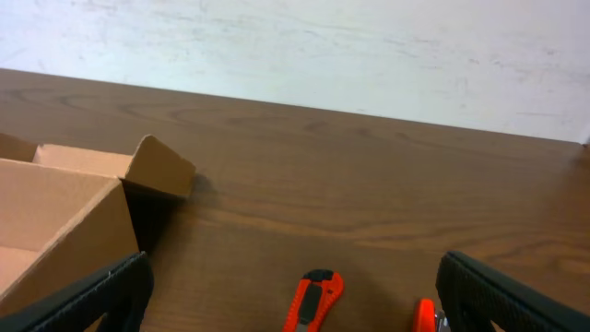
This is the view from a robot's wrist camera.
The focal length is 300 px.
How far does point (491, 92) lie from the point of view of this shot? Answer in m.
Estimated at 0.561 m.
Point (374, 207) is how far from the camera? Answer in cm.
It's roughly 36.7 cm from the lens.
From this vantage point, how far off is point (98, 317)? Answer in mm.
Point (98, 317) sits about 69 mm away.
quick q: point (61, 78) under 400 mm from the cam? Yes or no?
No
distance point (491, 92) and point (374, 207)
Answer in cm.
They're about 38.7 cm apart.
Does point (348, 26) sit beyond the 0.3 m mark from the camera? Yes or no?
Yes
